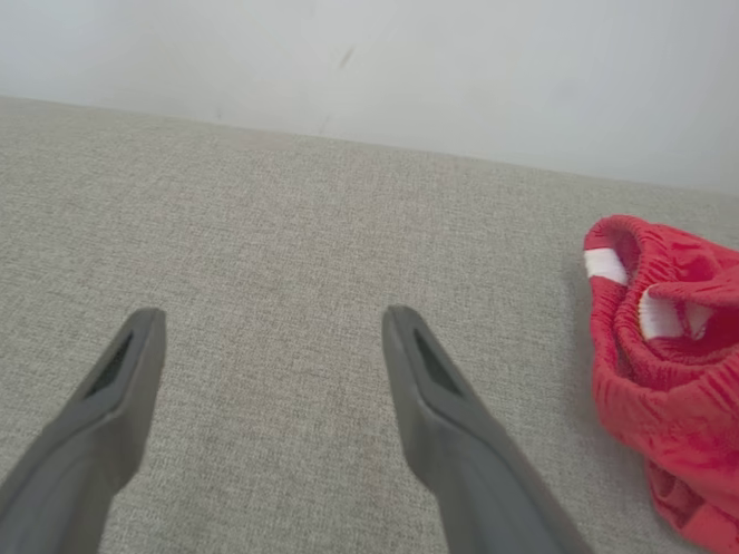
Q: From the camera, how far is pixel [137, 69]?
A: 47.6 cm
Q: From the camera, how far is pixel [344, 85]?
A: 46.8 cm
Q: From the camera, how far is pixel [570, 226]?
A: 29.2 cm
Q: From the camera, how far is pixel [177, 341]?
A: 19.4 cm
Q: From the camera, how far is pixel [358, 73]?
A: 46.0 cm
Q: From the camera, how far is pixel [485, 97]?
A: 46.2 cm
